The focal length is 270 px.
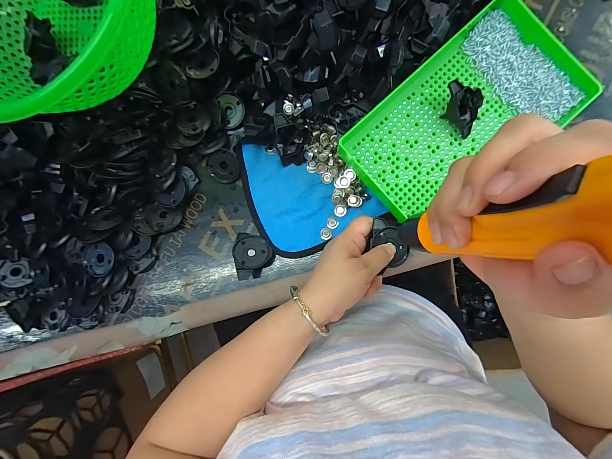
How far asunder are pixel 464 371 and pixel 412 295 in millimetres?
146

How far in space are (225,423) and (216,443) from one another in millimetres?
17

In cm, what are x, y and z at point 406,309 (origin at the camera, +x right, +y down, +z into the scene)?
(13.8, 11.0, 37.5)

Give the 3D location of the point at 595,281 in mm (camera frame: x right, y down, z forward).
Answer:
(99, 18, 93)

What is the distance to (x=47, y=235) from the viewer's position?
0.331 metres

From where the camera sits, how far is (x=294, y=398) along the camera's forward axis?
27.3cm

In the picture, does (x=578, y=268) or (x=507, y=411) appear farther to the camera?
(x=507, y=411)

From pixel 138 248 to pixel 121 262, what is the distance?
2.5 centimetres

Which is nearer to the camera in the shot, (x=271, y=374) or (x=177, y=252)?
(x=271, y=374)

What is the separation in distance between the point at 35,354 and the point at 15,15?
40.4 cm

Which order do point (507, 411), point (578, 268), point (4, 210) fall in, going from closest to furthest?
point (578, 268) → point (507, 411) → point (4, 210)

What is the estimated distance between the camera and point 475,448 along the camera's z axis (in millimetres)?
187

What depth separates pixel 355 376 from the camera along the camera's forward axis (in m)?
0.271

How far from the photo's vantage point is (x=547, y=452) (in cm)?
19.2

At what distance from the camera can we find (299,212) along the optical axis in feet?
1.109

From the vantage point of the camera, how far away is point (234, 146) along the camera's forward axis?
34.2 centimetres

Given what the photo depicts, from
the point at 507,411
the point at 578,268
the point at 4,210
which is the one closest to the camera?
the point at 578,268

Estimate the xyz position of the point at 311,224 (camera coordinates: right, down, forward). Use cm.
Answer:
(0.7, -0.6, 33.6)

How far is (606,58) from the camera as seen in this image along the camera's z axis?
32.0cm

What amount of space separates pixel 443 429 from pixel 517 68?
0.363 m

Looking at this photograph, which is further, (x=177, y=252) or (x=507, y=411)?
(x=177, y=252)

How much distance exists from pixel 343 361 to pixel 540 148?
0.252 metres

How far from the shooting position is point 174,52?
310 millimetres
